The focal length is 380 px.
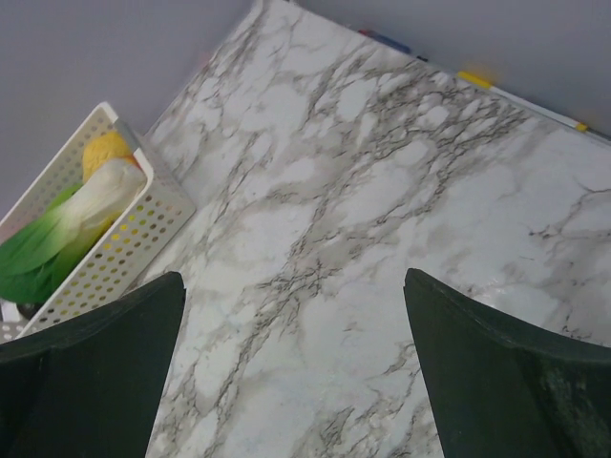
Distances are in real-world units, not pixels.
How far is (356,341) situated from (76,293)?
338 millimetres

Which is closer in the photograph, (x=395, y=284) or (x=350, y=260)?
(x=395, y=284)

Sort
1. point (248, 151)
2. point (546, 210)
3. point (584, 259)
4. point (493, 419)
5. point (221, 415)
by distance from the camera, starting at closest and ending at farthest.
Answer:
point (493, 419) < point (584, 259) < point (546, 210) < point (221, 415) < point (248, 151)

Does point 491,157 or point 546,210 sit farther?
point 491,157

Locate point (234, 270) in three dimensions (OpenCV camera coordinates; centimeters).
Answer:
(-8.3, 4.4, 42.1)

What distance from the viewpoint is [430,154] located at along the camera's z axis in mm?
359

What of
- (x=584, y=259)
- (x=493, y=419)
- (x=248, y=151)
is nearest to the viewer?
(x=493, y=419)

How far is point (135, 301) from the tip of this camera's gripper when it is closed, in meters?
0.06

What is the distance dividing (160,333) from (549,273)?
0.28m

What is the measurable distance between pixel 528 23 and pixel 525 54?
0.03 meters

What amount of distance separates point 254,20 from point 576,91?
0.44 meters

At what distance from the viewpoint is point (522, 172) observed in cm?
31.5

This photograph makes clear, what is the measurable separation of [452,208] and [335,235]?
4.44 inches

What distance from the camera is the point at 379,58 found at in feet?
1.39

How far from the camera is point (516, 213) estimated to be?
30.8cm

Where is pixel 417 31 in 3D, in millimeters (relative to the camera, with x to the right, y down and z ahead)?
(121, -219, 409)

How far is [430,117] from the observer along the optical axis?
37.1cm

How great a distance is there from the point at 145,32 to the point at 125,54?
0.136ft

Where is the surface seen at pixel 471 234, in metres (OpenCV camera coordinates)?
(0.139, 0.003, 0.319)

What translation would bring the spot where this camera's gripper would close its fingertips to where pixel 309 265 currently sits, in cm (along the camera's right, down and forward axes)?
(0.8, 1.5, 23.0)

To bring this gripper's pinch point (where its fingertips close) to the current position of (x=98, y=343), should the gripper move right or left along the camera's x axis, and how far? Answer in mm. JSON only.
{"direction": "left", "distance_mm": 44}

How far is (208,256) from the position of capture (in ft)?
1.46

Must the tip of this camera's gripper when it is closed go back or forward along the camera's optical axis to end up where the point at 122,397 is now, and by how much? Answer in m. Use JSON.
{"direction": "back", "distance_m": 0.050}

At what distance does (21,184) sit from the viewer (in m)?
0.53

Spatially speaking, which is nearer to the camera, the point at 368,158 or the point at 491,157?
the point at 491,157

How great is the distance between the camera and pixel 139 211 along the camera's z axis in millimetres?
421

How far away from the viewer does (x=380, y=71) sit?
41.8 cm
